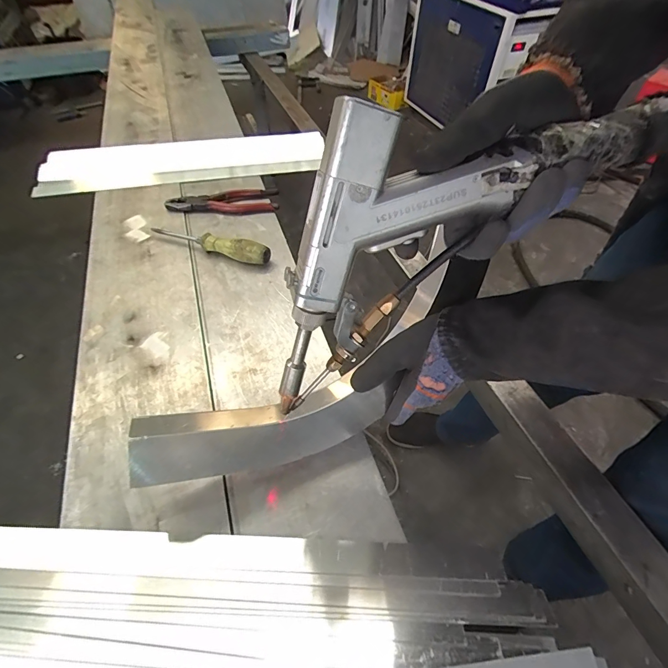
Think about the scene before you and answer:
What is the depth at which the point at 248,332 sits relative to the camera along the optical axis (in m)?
0.481

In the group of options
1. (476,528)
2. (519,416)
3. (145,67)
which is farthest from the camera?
(145,67)

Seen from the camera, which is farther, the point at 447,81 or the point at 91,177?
the point at 447,81

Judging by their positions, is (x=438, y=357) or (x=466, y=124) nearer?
(x=466, y=124)

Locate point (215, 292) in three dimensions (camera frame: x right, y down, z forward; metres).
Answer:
(-0.169, -0.060, 0.522)

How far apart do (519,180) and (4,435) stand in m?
1.402

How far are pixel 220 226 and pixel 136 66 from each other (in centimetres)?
83.9

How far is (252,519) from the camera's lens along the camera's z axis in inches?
13.52

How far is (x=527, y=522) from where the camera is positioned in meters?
0.936

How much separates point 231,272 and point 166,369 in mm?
177

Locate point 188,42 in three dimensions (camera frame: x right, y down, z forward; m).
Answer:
(-0.470, -0.940, 1.175)

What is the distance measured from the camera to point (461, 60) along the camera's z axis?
1.787 metres

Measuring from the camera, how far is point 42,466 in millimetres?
989

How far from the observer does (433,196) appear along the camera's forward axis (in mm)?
244

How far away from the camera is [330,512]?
349mm

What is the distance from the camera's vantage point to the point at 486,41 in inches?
64.32

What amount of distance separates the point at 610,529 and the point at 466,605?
277mm

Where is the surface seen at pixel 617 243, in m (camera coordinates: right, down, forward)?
(0.389, -0.124, 0.501)

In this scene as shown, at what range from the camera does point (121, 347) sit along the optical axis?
0.464 metres

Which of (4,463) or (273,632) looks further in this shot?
(4,463)

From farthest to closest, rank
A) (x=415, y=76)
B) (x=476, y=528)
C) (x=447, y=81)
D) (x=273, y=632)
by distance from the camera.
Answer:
(x=415, y=76)
(x=447, y=81)
(x=476, y=528)
(x=273, y=632)

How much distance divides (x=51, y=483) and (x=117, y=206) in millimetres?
785

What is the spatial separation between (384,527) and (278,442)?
126 mm
